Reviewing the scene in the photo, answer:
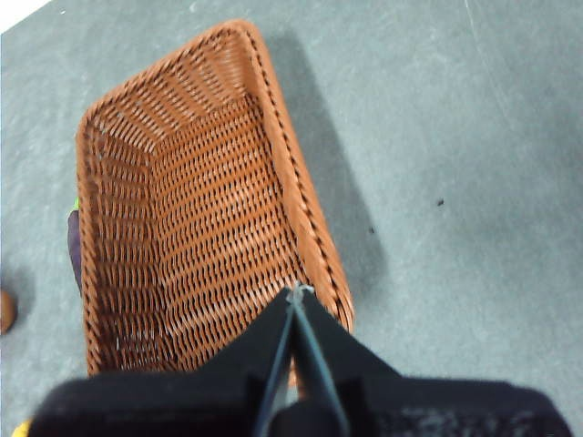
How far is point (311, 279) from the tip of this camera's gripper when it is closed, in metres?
0.156

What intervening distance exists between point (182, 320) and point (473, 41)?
324 millimetres

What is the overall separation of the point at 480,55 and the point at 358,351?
31.5 centimetres

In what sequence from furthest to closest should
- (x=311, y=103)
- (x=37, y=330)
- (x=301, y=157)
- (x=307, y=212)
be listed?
(x=37, y=330), (x=311, y=103), (x=301, y=157), (x=307, y=212)

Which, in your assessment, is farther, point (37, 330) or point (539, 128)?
point (37, 330)

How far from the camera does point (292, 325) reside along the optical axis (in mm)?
110

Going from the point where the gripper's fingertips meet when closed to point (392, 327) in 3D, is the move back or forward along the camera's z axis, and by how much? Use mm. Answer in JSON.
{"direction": "forward", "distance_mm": 152}

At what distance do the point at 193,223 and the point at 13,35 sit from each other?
0.526 metres

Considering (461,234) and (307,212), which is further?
(461,234)

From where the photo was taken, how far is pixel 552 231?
10.56 inches

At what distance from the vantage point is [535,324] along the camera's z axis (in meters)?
0.255

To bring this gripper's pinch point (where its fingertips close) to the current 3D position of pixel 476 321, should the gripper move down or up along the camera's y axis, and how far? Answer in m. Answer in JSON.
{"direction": "down", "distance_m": 0.042}

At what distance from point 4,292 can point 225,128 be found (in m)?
0.290

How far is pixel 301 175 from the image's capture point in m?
0.277

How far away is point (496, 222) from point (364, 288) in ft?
0.331

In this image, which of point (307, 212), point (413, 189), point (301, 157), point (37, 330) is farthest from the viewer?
point (37, 330)

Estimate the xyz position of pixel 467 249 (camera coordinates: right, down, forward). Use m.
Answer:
(0.116, 0.023, 0.284)

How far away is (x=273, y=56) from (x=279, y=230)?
189 mm

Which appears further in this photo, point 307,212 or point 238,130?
point 238,130

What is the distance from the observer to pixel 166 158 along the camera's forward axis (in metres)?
0.396

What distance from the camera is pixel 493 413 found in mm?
53

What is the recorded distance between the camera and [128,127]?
1.268 feet

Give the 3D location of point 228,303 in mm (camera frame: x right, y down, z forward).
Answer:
(-55, 67, 319)

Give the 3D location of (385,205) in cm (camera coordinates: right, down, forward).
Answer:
(6.7, -0.9, 31.6)

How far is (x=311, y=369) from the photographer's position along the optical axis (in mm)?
96

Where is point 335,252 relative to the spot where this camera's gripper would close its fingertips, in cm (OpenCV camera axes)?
(2.3, -0.4, 12.0)

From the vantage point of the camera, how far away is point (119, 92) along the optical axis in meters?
0.369
